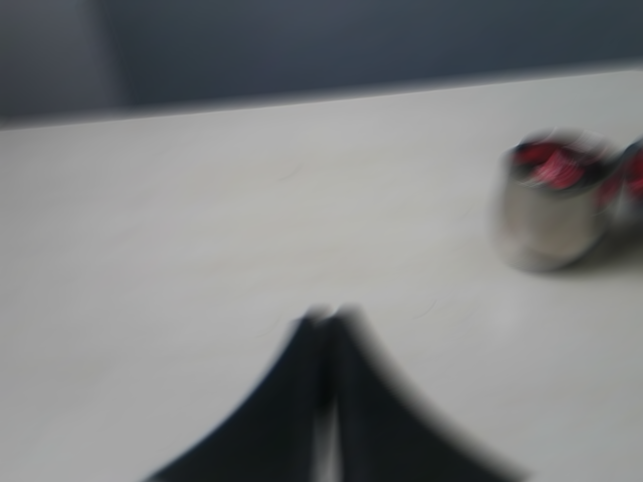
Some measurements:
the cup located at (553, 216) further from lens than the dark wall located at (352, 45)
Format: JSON {"estimate": false}
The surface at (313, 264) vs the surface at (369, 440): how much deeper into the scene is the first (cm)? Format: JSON {"estimate_cm": 34.7}
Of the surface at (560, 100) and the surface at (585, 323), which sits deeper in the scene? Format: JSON {"estimate": "surface at (560, 100)"}
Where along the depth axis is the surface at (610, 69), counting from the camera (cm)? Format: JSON {"estimate_cm": 70.0}
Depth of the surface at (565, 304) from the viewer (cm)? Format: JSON {"estimate_cm": 35.4}
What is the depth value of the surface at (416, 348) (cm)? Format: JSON {"estimate_cm": 33.3}
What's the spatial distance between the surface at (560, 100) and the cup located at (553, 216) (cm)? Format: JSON {"estimate_cm": 34.7}
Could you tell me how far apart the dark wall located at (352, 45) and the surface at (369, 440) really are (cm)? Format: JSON {"estimate_cm": 93.3}
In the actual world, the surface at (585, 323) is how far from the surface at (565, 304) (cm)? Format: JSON {"estimate_cm": 2.0}
